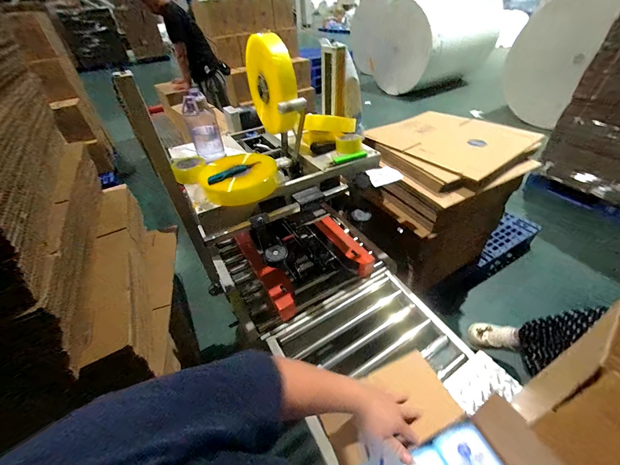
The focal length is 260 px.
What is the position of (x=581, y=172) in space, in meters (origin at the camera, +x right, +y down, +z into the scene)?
(2.011, -0.447, 1.937)

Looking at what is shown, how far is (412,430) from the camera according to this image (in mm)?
484

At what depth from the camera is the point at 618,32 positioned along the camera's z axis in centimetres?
156.8

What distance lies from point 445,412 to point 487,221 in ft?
3.860

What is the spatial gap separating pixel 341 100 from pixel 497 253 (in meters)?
1.309

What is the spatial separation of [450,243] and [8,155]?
1.489 metres

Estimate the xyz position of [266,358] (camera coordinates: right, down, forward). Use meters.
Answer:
(-0.065, 0.190, 0.393)

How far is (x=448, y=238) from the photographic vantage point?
128.1 centimetres

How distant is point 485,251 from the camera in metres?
1.589

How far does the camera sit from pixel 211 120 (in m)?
0.965

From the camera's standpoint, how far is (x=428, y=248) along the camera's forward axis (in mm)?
1218

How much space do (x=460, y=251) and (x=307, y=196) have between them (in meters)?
1.035

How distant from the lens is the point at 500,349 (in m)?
1.129

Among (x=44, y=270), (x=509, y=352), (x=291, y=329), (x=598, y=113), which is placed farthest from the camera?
(x=598, y=113)

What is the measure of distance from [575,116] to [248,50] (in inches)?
92.35

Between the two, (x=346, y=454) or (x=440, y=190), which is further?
(x=440, y=190)

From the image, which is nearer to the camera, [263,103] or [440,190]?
[263,103]

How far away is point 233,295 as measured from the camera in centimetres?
111.1

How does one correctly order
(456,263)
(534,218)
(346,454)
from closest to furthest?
(346,454) → (456,263) → (534,218)

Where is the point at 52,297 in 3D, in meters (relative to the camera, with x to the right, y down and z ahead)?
(-0.330, 0.084, 0.335)

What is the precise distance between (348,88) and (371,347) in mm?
1025

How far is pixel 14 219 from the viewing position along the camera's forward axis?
0.298 meters

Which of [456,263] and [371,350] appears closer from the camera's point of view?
[371,350]
